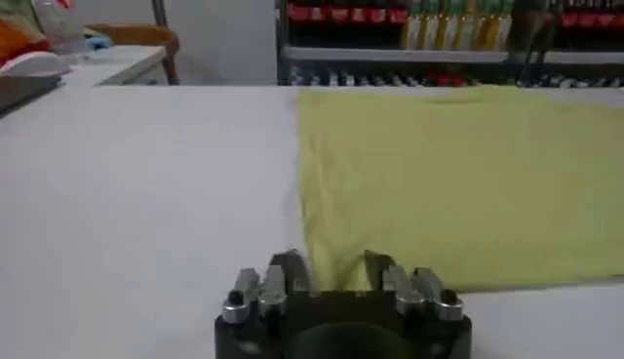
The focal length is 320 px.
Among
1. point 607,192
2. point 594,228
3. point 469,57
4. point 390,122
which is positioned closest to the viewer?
point 594,228

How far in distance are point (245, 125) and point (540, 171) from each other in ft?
1.186

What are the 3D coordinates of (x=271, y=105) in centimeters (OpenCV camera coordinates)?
(-6.6, -12.3, 50.9)

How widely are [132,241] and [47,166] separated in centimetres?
18.0

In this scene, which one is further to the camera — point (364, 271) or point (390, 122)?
point (390, 122)

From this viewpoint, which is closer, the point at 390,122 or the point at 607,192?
the point at 607,192

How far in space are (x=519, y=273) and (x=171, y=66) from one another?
1413 mm

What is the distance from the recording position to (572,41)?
1314 mm

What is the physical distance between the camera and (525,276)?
8.84 inches

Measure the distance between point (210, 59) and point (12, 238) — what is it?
1.729 metres

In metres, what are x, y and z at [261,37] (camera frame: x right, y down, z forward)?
(-0.274, -0.781, 1.717)

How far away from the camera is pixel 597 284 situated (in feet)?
0.727

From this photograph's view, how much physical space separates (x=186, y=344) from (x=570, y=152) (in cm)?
46.0

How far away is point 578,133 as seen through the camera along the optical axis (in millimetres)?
444

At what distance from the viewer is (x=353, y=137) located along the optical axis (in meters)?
0.412

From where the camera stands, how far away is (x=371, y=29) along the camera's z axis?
1.277 meters

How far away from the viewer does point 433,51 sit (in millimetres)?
1251

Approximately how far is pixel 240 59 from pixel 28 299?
5.792 feet

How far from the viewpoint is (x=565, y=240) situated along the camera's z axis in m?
0.257

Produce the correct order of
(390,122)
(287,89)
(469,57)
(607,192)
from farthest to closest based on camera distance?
1. (469,57)
2. (287,89)
3. (390,122)
4. (607,192)

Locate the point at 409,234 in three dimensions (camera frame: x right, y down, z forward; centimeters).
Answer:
(7.9, 4.1, 26.0)

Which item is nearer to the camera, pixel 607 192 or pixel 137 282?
pixel 137 282

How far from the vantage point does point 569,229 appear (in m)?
0.269
